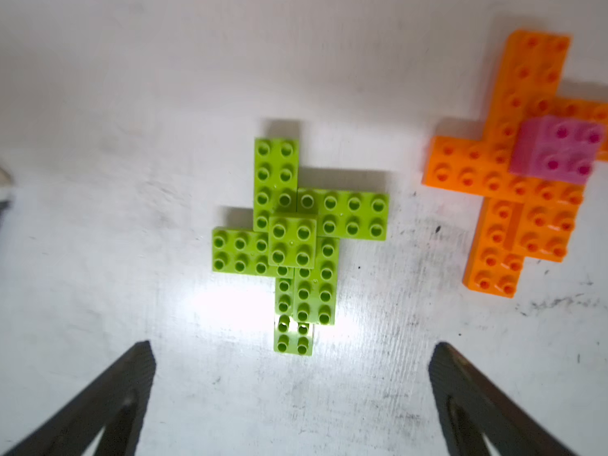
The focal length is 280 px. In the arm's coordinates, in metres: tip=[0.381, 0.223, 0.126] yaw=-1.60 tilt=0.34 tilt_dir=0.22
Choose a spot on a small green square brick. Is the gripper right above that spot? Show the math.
Small green square brick: pixel (292, 239)
Spot straight below the gripper: (305, 268)
Gap right in the image: about -0.009 m
Gap up in the image: about 0.018 m
Image right, in the arm's axes = (cos(yaw), sin(yaw)) = (cos(-1.60), sin(-1.60)) = (-0.029, -1.000)
Image up, in the arm's axes = (-sin(yaw), cos(yaw)) = (1.000, -0.029)
Move = gap right * image right + gap up * image up = -0.009 * (-0.029, -1.000) + 0.018 * (1.000, -0.029) = (0.018, 0.008) m
New position = tip + move = (0.381, 0.223) + (0.018, 0.008) = (0.399, 0.231) m
Length of the move = sqrt(0.018^2 + 0.008^2) = 0.01970 m
Lined up (within 0.02 m)? 0.01970 < 0.02, so yes
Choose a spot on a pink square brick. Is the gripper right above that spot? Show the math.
Pink square brick: pixel (556, 149)
Spot straight below the gripper: (305, 268)
Gap right in the image: about 0.139 m
Gap up in the image: about 0.071 m
Image right, in the arm's axes = (cos(yaw), sin(yaw)) = (cos(-1.60), sin(-1.60)) = (-0.029, -1.000)
Image up, in the arm's axes = (-sin(yaw), cos(yaw)) = (1.000, -0.029)
Move = gap right * image right + gap up * image up = 0.139 * (-0.029, -1.000) + 0.071 * (1.000, -0.029) = (0.067, -0.141) m
New position = tip + move = (0.381, 0.223) + (0.067, -0.141) = (0.448, 0.082) m
Length of the move = sqrt(0.067^2 + (-0.141)^2) = 0.156 m
Lined up (within 0.02 m)? 0.156 >= 0.02, so no
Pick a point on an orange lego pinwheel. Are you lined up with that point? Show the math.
Orange lego pinwheel: pixel (522, 168)
Spot straight below the gripper: (305, 268)
Gap right in the image: about 0.126 m
Gap up in the image: about 0.061 m
Image right, in the arm's axes = (cos(yaw), sin(yaw)) = (cos(-1.60), sin(-1.60)) = (-0.029, -1.000)
Image up, in the arm's axes = (-sin(yaw), cos(yaw)) = (1.000, -0.029)
Move = gap right * image right + gap up * image up = 0.126 * (-0.029, -1.000) + 0.061 * (1.000, -0.029) = (0.057, -0.128) m
New position = tip + move = (0.381, 0.223) + (0.057, -0.128) = (0.438, 0.095) m
Length of the move = sqrt(0.057^2 + (-0.128)^2) = 0.140 m
Lined up (within 0.02 m)? 0.140 >= 0.02, so no
